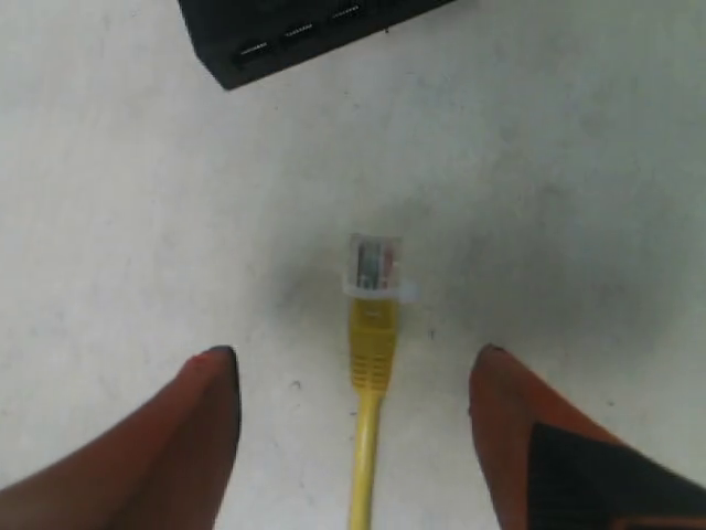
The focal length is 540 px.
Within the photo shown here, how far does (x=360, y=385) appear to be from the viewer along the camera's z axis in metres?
0.134

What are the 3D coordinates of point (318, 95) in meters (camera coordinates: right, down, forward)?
(-0.010, -0.043, 0.162)

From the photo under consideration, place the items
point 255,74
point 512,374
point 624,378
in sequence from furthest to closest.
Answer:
point 255,74, point 624,378, point 512,374

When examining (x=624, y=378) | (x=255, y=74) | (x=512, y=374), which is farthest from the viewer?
(x=255, y=74)

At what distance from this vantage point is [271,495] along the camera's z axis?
5.72 inches

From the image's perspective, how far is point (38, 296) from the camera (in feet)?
0.534

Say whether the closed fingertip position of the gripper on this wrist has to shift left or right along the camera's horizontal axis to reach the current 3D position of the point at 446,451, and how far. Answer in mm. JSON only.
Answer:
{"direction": "right", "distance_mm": 23}

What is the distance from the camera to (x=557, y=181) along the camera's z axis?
0.149 m

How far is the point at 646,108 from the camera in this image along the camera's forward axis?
0.149 metres

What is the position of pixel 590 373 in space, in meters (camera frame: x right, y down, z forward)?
(0.061, 0.034, 0.140)

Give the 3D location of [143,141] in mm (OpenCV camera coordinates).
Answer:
(-63, -30, 166)

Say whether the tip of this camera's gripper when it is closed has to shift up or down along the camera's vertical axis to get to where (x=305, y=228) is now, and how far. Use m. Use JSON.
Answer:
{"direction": "up", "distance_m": 0.035}

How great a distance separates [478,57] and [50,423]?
0.161m

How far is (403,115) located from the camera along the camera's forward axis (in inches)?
6.20

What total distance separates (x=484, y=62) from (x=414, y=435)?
105 millimetres

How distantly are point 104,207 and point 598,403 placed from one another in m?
0.148

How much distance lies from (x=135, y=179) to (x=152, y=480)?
11.2cm

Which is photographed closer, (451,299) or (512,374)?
(512,374)

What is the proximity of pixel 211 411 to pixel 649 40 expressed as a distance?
14.8cm

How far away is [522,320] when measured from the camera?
0.473 feet

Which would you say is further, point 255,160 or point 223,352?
point 255,160

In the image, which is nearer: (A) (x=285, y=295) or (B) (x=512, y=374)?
(B) (x=512, y=374)

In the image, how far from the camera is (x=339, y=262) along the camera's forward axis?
15.3cm

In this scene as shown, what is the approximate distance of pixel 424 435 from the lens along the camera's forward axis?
14.3cm

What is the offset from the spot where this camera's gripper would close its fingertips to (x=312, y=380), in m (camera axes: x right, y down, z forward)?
(-0.012, 0.006, 0.029)

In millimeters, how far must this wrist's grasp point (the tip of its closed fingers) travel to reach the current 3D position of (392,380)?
29

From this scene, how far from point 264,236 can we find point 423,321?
5.1 cm
